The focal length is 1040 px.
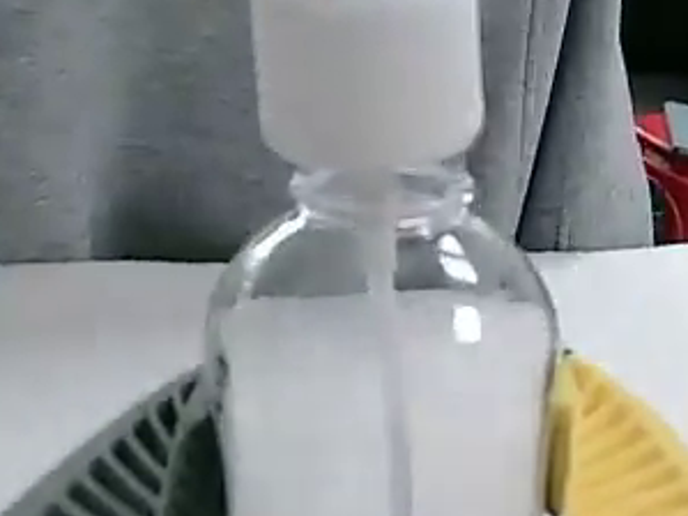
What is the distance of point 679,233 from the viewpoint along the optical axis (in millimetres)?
1448

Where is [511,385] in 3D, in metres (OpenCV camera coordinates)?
(0.017, 0.013, 0.108)

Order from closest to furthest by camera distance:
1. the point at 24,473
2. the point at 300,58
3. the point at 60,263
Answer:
the point at 300,58 → the point at 24,473 → the point at 60,263

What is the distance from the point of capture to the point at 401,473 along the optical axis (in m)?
0.106

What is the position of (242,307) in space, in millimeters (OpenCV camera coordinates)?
(-11, 5, 110)

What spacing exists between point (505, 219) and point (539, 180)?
0.94 inches

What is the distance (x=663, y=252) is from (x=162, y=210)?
0.247 m

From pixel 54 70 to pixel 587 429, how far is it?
28.5 cm

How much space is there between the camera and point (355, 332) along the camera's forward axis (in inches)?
4.07

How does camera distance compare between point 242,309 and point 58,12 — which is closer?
point 242,309

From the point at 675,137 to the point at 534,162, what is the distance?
1.082 metres

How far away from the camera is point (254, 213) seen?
0.418m

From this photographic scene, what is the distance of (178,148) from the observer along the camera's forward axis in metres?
0.399

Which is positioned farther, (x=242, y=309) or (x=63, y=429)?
(x=63, y=429)

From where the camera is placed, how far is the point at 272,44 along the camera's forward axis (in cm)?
9.6

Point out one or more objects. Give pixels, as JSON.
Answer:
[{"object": "clear bottle", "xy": [387, 390]}]

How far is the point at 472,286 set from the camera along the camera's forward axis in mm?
105

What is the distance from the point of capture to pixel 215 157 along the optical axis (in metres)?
0.402
